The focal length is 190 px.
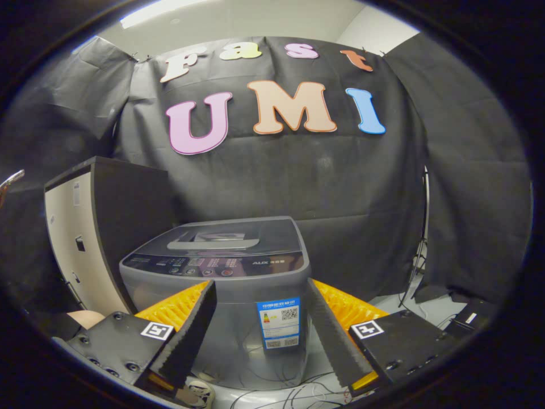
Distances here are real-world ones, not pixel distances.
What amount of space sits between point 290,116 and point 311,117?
0.06m

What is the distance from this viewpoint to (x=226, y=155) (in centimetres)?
42.1

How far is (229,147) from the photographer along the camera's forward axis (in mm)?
419

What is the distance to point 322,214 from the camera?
1.440ft

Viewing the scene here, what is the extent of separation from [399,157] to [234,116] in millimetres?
484

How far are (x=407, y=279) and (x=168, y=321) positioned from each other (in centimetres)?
69.9

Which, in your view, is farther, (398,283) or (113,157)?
(398,283)

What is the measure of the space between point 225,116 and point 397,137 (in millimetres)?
499

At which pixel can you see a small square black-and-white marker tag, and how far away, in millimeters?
(156, 330), 53 millimeters

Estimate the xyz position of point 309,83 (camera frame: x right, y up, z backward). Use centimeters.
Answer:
(10.7, 38.9, -40.9)

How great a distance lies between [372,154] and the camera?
0.44 m

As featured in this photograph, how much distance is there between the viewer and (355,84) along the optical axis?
42.4cm

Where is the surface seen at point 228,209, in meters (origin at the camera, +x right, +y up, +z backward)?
(-0.104, -0.014, -0.430)

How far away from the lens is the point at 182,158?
0.42 meters

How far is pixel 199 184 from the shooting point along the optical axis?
42.4cm

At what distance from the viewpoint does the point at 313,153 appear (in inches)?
16.86
